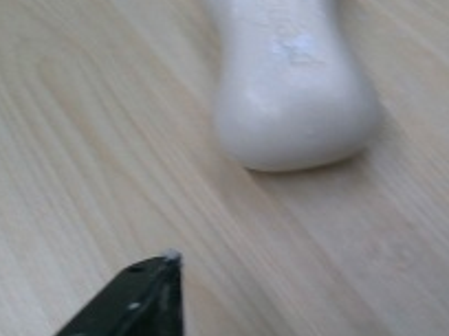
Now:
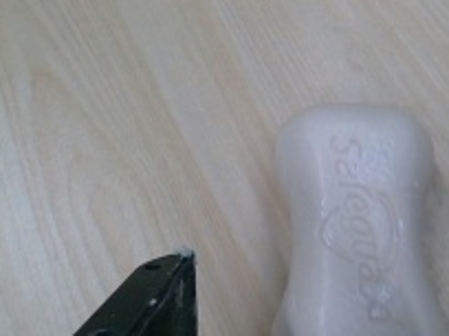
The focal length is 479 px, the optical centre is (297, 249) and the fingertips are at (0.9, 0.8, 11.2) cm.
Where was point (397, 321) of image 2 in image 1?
[318, 62]
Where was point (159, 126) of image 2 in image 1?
[95, 5]
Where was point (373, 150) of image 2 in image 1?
out of view
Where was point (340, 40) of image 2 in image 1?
out of view
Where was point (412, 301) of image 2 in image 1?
[329, 48]
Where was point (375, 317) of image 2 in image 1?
[297, 63]
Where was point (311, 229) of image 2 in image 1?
[230, 13]
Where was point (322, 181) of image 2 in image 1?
out of view
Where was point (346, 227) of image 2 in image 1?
[260, 4]
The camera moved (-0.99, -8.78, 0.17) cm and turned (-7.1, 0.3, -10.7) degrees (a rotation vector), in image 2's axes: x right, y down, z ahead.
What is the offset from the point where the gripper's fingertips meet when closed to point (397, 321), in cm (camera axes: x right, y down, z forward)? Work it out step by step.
Match in image 1: (318, 62)
Lens distortion: small
Corrected for the turn = (318, 62) rotated by (7.1, -0.3, 10.7) degrees = (359, -2)
Parallax in y = -2 - 321 = -323 px
Pixels from centre = -2 - 249 = -251 px
Depth = (focal length * move down - pixels from centre * move ahead) / parallax = (479 * (-8.78) - (-251) * 0.17) / (-323) = (-4205.62 - (-42.67)) / (-323) = -4162.95 / (-323) = 12.9 cm
Right of the camera = (x - centre x) * depth / focal length = (397 - 297) * 12.9 / 479 = 2.7 cm
Down from the camera = (y - centre y) * depth / focal length = (321 - 249) * 12.9 / 479 = 1.9 cm
From the fingertips = (right, down, depth) - fingertips = (2.7, 1.9, 12.9) - (0.9, 0.8, 11.2) = (1.8, 1.1, 1.7) cm
Between the fingers? maybe
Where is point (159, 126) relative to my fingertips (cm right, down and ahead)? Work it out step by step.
Match in image 1: (95, 5)
Lens distortion: small
Corrected for the turn = (95, 5) rotated by (7.1, -0.3, 10.7) degrees = (134, -113)
Parallax in y = -113 - 126 = -239 px
Pixels from centre = -113 - 249 = -362 px
Depth = (focal length * move down - pixels from centre * move ahead) / parallax = (479 * (-8.78) - (-362) * 0.17) / (-239) = (-4205.62 - (-61.54)) / (-239) = -4144.08 / (-239) = 17.3 cm
Right of the camera = (x - centre x) * depth / focal length = (159 - 297) * 17.3 / 479 = -5.0 cm
Down from the camera = (y - centre y) * depth / focal length = (126 - 249) * 17.3 / 479 = -4.4 cm
From the fingertips = (right, down, depth) - fingertips = (-5.0, -4.4, 17.3) - (0.9, 0.8, 11.2) = (-5.9, -5.2, 6.1) cm
Between the fingers? no
